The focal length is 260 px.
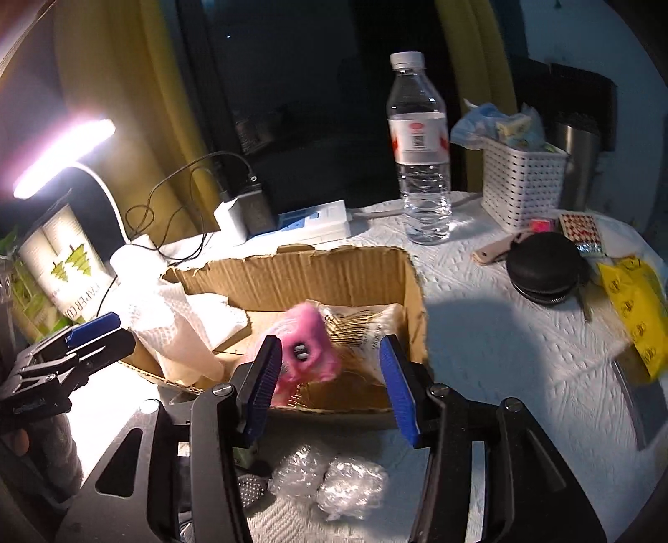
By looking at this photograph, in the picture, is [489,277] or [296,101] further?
[296,101]

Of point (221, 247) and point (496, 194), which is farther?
point (221, 247)

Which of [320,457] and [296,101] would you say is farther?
[296,101]

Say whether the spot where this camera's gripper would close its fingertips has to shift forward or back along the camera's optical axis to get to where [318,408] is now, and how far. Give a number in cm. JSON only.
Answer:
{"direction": "forward", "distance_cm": 4.9}

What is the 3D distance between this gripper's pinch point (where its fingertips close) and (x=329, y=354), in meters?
0.027

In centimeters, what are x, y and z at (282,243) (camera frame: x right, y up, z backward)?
(-6.5, 4.1, -34.7)

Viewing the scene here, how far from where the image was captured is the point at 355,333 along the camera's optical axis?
0.181m

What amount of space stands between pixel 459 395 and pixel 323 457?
0.097m

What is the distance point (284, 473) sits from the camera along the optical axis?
0.119 metres

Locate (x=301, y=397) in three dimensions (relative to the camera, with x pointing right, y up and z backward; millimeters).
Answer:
(-23, -98, -187)

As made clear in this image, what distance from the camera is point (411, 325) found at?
0.177 metres

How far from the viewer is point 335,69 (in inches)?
22.68

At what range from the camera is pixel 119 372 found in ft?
0.762

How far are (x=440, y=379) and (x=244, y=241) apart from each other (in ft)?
0.985

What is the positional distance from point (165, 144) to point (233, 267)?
41.6 centimetres

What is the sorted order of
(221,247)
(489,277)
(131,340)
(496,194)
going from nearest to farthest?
(131,340) < (489,277) < (496,194) < (221,247)

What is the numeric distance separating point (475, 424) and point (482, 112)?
0.360 metres

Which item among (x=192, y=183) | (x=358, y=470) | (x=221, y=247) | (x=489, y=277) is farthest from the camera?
(x=192, y=183)

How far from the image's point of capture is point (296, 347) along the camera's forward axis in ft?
0.492

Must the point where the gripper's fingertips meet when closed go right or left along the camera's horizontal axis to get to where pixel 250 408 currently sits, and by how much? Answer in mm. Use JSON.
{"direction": "left", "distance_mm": 27}

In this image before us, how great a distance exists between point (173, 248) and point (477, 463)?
0.548 metres

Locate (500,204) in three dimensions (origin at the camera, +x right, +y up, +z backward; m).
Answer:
(0.230, 0.093, -0.284)

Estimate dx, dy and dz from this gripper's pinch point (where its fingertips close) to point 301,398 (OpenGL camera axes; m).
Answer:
(-0.024, -0.062, -0.057)

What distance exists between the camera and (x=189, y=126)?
1.370ft

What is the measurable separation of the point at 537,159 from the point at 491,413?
299mm

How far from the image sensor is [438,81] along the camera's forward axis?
1.925ft

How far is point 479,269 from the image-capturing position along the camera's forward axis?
249 millimetres
